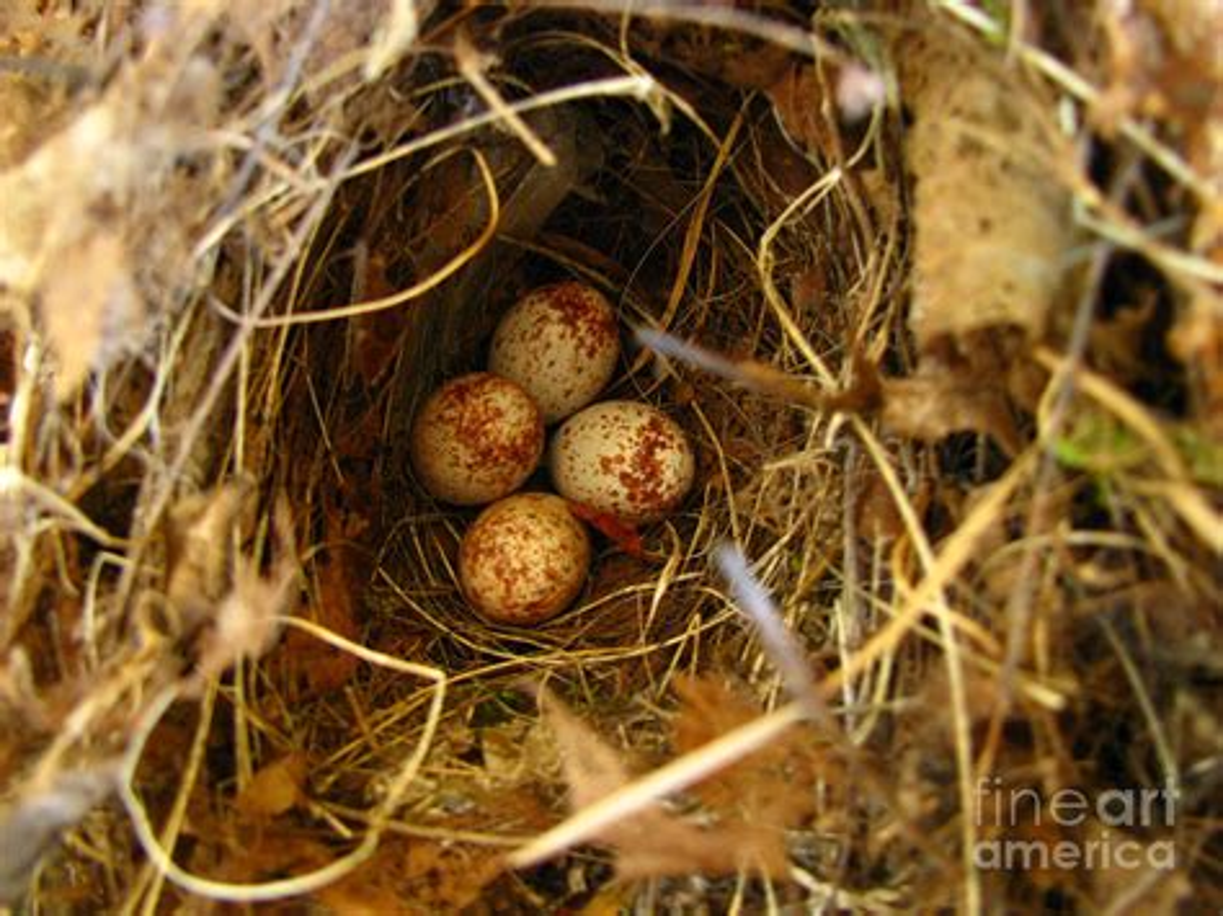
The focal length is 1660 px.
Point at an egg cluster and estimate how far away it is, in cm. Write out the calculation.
Position in the image: (512, 447)
Opposite edges: (512, 623), (579, 285)
Size in the image = √((579 − 512)² + (623 − 285)²) = 345 px
Physical size ≈ 4.6 cm
Depth = focal length × physical size ÷ size in the image = 1660 × 4.6 ÷ 345 = 22.1 cm
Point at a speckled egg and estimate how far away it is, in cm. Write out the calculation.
Position in the image: (558, 347)
Opposite edges: (535, 401), (584, 285)
Size in the image = √((584 − 535)² + (401 − 285)²) = 126 px
Physical size ≈ 1.7 cm
Depth = focal length × physical size ÷ size in the image = 1660 × 1.7 ÷ 126 = 22.4 cm
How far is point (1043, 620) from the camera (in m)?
0.16
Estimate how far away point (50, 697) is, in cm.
16.5
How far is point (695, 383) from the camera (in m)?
0.23
